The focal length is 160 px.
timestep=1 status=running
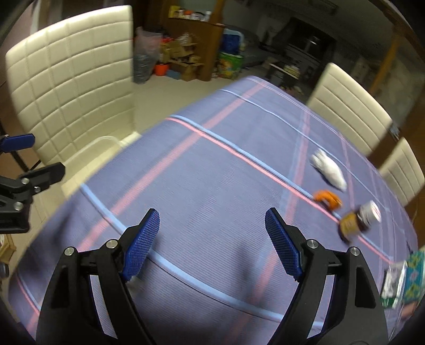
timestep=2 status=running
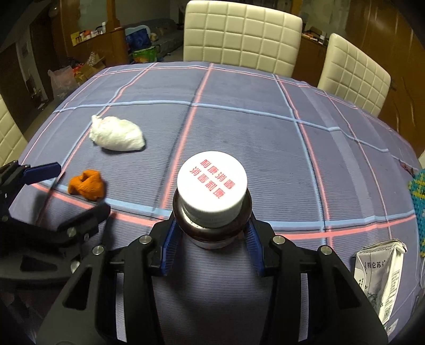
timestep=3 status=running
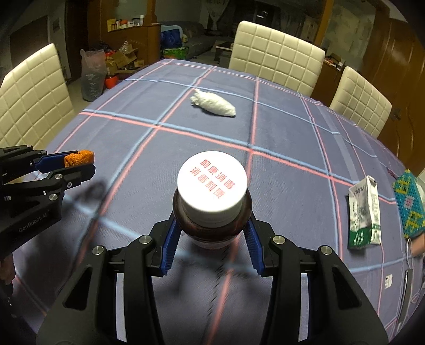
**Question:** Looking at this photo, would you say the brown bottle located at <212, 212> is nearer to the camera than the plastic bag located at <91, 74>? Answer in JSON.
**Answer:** {"estimate": true}

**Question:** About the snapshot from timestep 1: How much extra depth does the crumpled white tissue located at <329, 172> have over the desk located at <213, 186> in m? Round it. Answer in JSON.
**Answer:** {"estimate_m": 0.05}

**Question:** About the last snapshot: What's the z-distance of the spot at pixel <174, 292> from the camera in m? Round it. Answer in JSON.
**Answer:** {"estimate_m": 0.12}

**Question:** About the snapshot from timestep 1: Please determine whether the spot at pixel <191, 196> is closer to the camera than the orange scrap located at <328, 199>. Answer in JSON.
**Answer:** {"estimate": true}

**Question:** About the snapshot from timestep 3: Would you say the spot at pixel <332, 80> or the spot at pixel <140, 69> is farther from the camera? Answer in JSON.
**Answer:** {"estimate": "spot at pixel <140, 69>"}

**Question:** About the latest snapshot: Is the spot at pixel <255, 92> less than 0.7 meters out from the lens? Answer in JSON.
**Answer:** {"estimate": true}

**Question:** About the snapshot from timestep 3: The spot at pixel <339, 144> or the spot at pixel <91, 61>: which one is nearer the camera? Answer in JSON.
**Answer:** {"estimate": "spot at pixel <339, 144>"}

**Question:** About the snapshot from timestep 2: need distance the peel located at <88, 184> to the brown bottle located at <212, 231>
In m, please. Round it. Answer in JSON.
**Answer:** {"estimate_m": 0.12}

